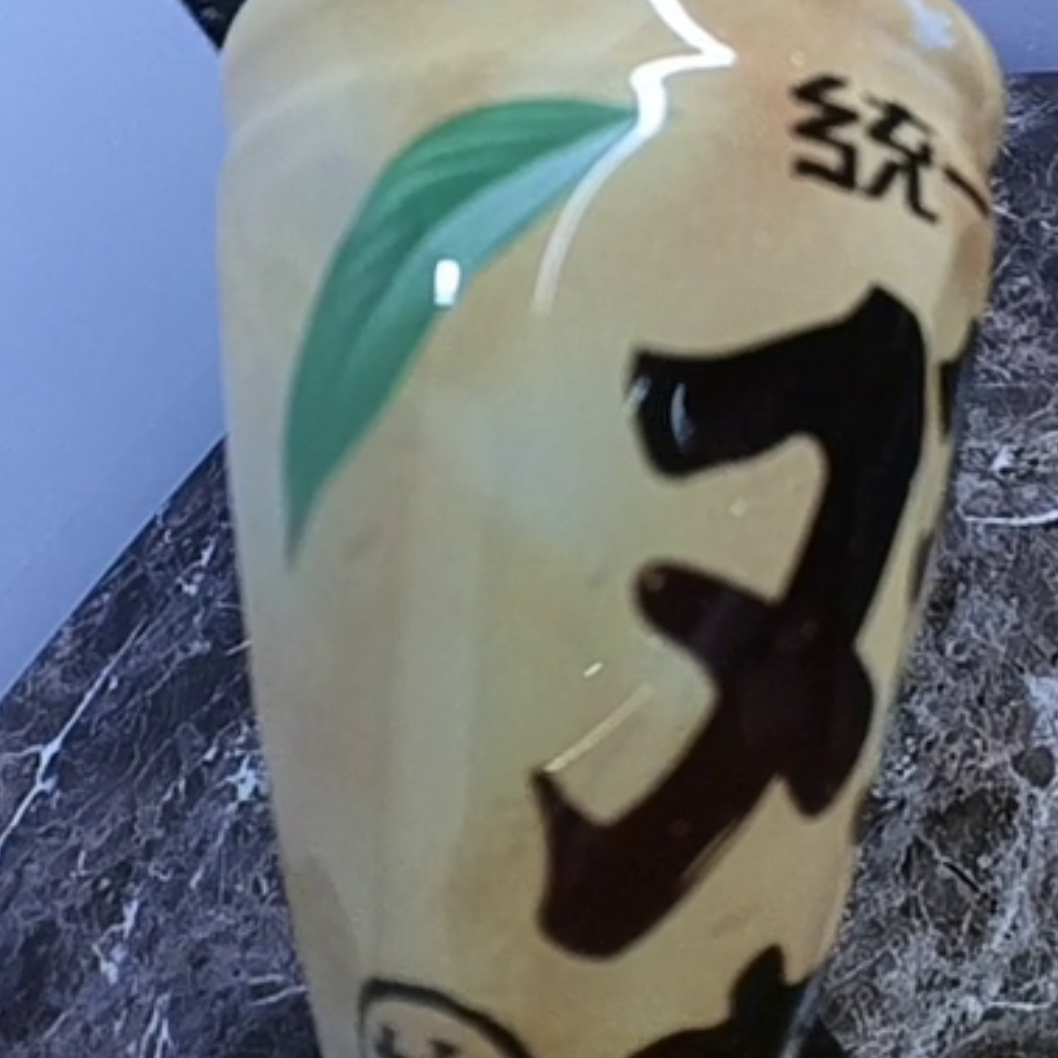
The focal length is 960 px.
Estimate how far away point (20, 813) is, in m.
0.452
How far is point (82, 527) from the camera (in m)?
0.630
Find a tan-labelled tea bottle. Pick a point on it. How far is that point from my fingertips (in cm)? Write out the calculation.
Where the fingertips would meet: at (576, 917), depth ≈ 9.2 cm
Tan-labelled tea bottle: at (617, 138), depth ≈ 5.3 cm
Ahead = object depth - fingertip depth = 5.3 - 9.2 = -3.9 cm
Right of the fingertips ≈ 0.1 cm
Down from the fingertips ≈ -6.9 cm
Straight-line distance = √(ahead² + right² + down²) = √((-3.9)² + 0.1² + (-6.9)²) = 7.9 cm
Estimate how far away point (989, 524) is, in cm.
38.4
